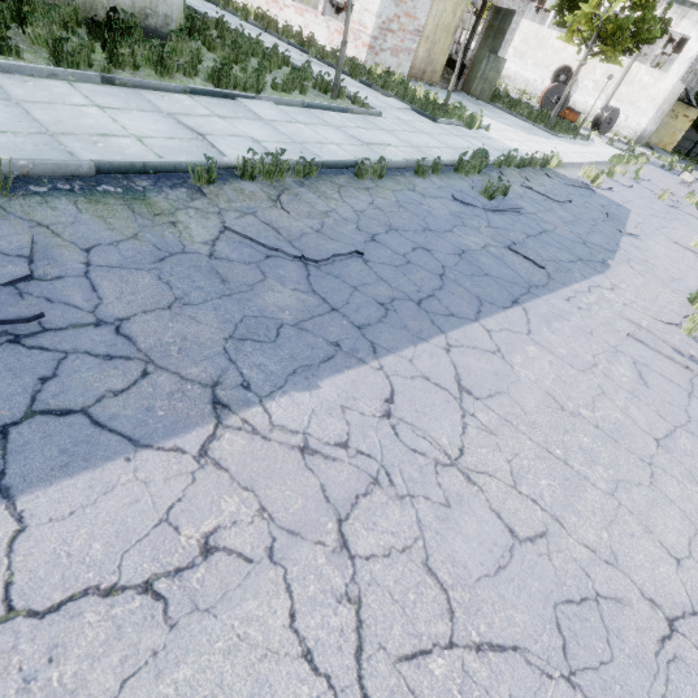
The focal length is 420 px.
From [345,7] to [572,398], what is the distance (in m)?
37.1

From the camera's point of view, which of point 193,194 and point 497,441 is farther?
point 193,194

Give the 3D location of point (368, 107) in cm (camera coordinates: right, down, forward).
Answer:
(57, -685, 1221)

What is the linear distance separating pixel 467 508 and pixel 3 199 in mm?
4749

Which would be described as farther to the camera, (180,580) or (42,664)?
(180,580)

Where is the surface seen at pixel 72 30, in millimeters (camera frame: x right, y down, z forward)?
(-5359, -6143, 8449)

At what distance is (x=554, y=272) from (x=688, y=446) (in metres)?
3.53

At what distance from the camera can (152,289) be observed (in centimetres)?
355

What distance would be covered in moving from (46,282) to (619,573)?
468cm

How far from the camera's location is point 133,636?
1769mm

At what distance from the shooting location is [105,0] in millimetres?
9407

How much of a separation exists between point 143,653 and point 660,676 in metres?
2.83

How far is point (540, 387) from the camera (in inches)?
166

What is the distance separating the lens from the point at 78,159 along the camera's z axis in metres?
4.85

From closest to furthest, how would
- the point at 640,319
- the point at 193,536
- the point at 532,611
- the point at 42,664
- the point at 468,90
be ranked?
the point at 42,664
the point at 193,536
the point at 532,611
the point at 640,319
the point at 468,90

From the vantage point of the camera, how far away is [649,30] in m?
24.1

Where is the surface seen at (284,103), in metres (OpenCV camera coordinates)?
(-1.44, -5.44, 9.57)

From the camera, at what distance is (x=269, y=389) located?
309 cm

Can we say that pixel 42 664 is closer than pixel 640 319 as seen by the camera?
Yes

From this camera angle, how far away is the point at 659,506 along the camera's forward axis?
3408 millimetres

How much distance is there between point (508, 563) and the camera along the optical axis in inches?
102

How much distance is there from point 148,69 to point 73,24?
2.29 metres

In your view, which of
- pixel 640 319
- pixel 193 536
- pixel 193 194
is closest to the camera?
pixel 193 536
